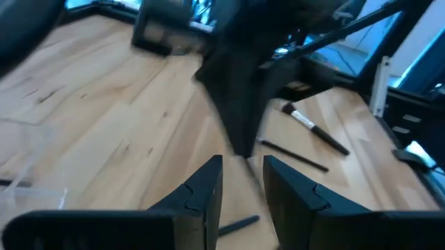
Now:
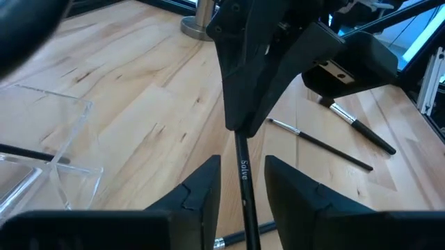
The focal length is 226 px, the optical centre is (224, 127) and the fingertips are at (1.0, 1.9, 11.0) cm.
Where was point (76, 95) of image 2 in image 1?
[38, 118]
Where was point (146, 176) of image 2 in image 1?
[112, 193]
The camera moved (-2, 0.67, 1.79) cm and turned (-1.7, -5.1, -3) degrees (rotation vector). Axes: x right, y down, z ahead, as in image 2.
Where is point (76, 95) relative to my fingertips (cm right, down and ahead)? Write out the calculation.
Match in image 1: (38, 118)
Lens distortion: small
Without the rotation = (38, 118) rotated by (1.7, 5.1, 3) degrees = (70, 103)
Shift in y = 103 - 95 = 8 px, too small to triangulate
Estimated depth: about 28.0 cm
Right of the camera: about -18.5 cm
Down from the camera: about -4.0 cm
From the fingertips = (right, down, depth) - fingertips = (-18.5, -4.0, 28.0) - (1.0, 1.9, 11.0) = (-19.5, -5.9, 17.0) cm
Between the fingers? no
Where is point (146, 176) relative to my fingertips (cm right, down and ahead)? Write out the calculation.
Match in image 1: (112, 193)
Lens distortion: small, but the parallax is too slight for a reliable depth
Estimated depth: about 22.1 cm
Right of the camera = (x - centre x) * depth / focal length = (146 - 224) * 22.1 / 226 = -7.6 cm
Down from the camera = (y - centre y) * depth / focal length = (176 - 127) * 22.1 / 226 = 4.8 cm
From the fingertips = (right, down, depth) - fingertips = (-7.6, 4.8, 22.1) - (1.0, 1.9, 11.0) = (-8.6, 2.9, 11.1) cm
Between the fingers? no
